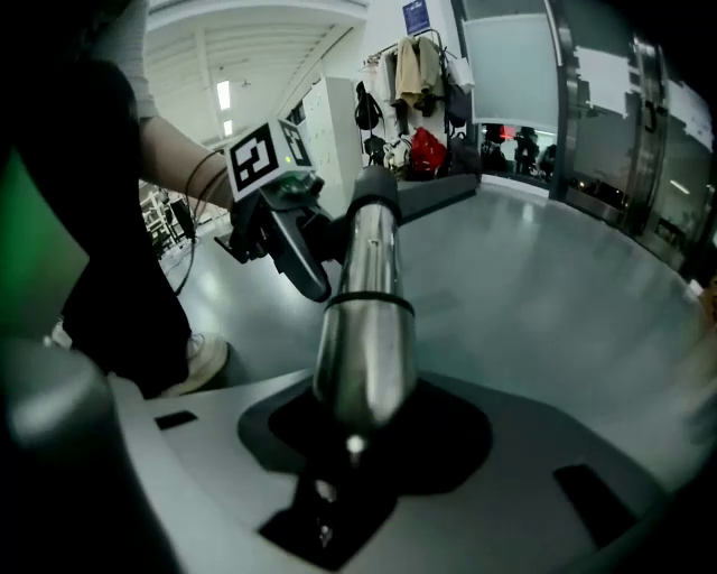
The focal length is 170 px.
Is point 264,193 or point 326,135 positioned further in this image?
point 326,135

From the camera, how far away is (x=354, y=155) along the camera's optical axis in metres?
2.153

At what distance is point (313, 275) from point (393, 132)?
7.483ft

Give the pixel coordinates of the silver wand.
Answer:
[364, 314]

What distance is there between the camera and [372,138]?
1.585 m

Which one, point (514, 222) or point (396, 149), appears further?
point (396, 149)

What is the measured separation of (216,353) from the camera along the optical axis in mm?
207

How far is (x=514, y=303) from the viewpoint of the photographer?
10.27 inches

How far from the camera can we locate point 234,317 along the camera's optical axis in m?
0.313

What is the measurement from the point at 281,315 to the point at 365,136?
2.525 meters

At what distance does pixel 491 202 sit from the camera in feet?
2.644

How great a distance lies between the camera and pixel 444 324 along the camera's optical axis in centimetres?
25.4

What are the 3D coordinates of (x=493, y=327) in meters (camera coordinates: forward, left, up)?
(0.232, -0.210, -0.074)

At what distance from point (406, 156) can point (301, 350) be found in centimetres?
186.4

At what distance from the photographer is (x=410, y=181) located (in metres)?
1.553

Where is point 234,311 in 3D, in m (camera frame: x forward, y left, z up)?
(0.329, 0.301, -0.065)

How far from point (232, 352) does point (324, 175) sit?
3.123 m

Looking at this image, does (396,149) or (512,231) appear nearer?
(512,231)
